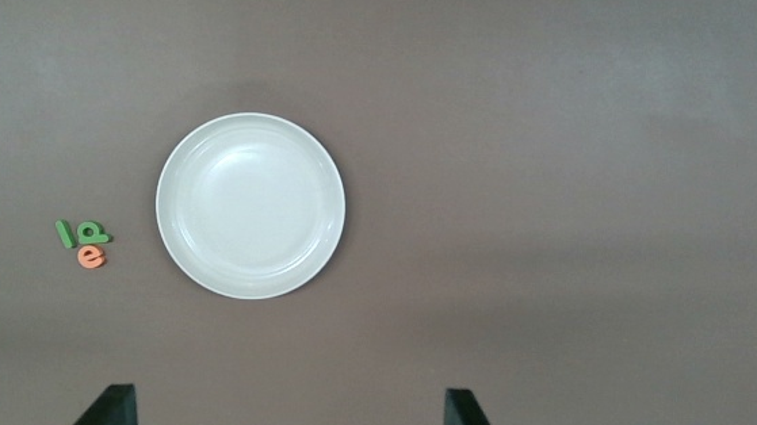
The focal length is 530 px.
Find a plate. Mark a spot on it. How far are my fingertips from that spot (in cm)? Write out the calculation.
Where the fingertips would meet: at (295, 399), depth ~ 16.4 cm
Plate: at (249, 200), depth ~ 57.3 cm
Forward = object depth - fingertip depth = 57.3 - 16.4 = 40.9 cm
Right of the fingertips ~ -7.6 cm
Down from the fingertips ~ -6.9 cm
Straight-line distance = sqrt(forward**2 + right**2 + down**2) = sqrt(40.9**2 + (-7.6)**2 + (-6.9)**2) = 42.2 cm
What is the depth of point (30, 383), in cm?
59.9
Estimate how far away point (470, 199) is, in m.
0.59
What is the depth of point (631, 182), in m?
0.59
